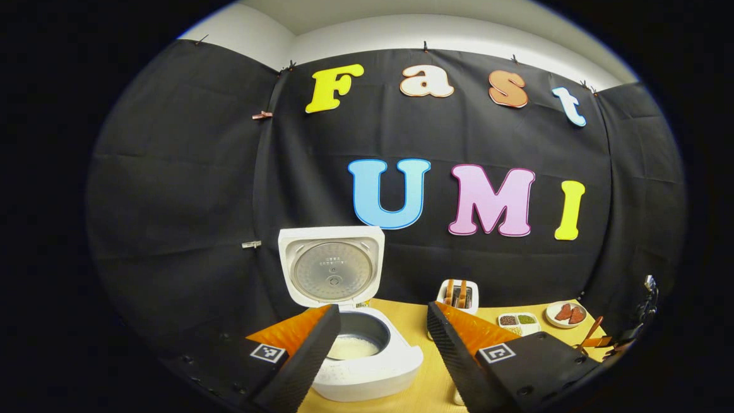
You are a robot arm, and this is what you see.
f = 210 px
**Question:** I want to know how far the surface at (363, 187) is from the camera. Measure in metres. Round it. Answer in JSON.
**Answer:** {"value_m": 0.83}

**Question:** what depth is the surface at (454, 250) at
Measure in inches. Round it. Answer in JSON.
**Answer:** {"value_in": 29}

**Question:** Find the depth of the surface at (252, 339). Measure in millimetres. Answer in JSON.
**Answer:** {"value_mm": 75}

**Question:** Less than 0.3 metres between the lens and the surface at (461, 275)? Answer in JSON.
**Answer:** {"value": false}

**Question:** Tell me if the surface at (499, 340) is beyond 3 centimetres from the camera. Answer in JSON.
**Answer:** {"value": true}

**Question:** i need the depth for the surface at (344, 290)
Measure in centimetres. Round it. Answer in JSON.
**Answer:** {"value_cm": 49}

